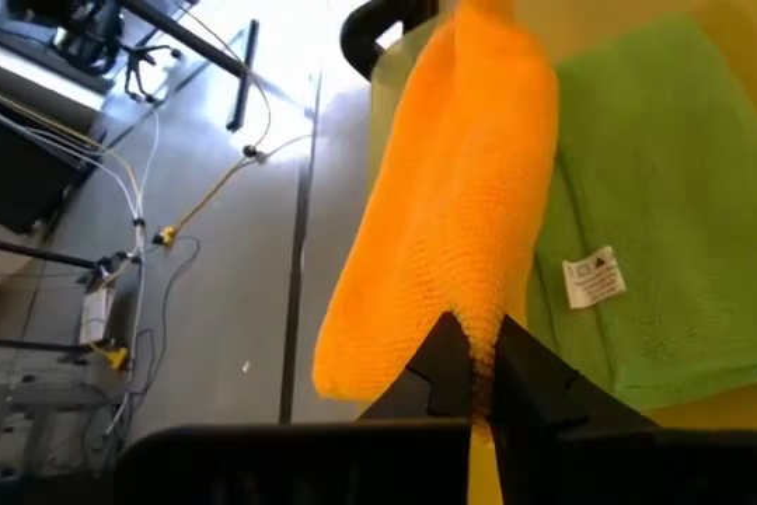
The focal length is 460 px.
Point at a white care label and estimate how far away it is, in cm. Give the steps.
Pixel: (593, 275)
Edge pixels: (566, 287), (619, 269)
Size in pixels = √((619 − 566)² + (287 − 269)²) = 56 px
Actual size ≈ 2.2 cm
Depth = focal length × actual size ÷ size in pixels = 460 × 2.2 ÷ 56 = 18.1 cm
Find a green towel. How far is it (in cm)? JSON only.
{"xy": [739, 313], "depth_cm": 15.8}
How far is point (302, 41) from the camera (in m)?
2.367
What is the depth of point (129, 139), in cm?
343.8
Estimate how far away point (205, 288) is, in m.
2.163
